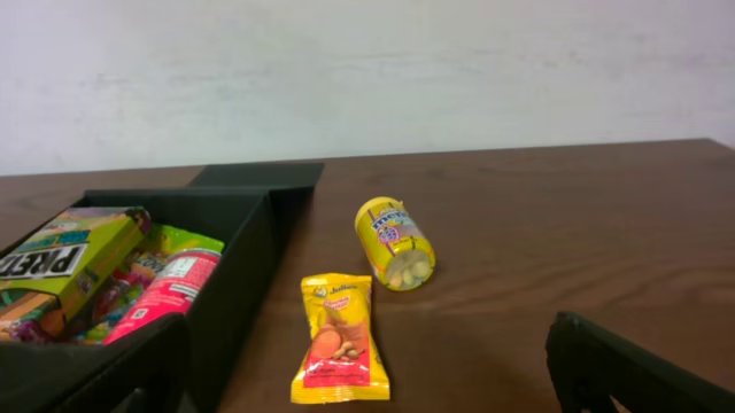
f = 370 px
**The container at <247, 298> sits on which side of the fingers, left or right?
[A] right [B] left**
[B]

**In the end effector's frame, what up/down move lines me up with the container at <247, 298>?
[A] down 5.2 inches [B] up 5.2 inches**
[A]

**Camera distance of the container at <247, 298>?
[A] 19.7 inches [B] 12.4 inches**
[B]

